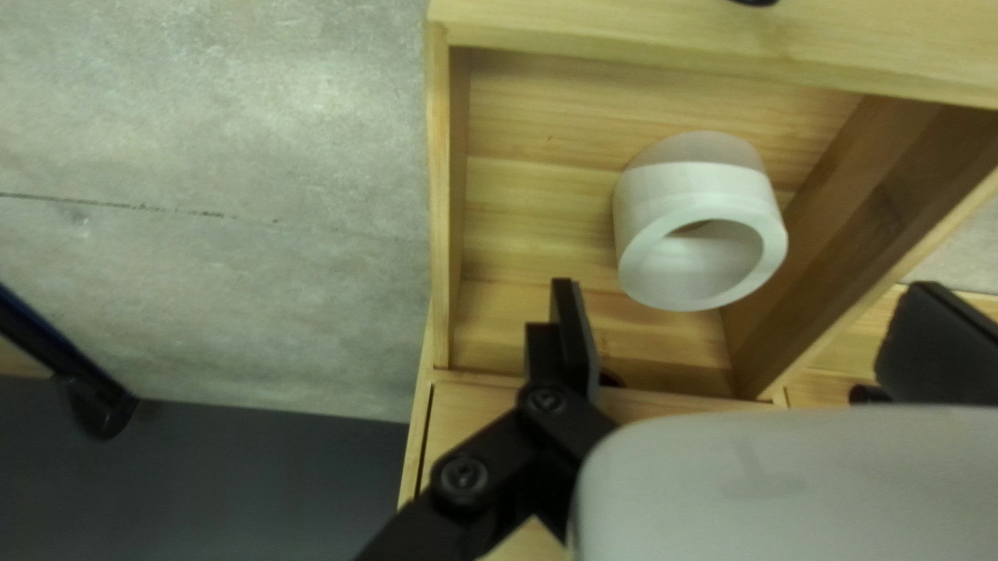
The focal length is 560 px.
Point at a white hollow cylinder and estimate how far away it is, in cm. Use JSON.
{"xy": [694, 271], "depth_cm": 24.1}
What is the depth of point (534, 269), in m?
0.291
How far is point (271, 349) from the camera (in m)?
0.434
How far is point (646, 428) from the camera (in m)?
0.081
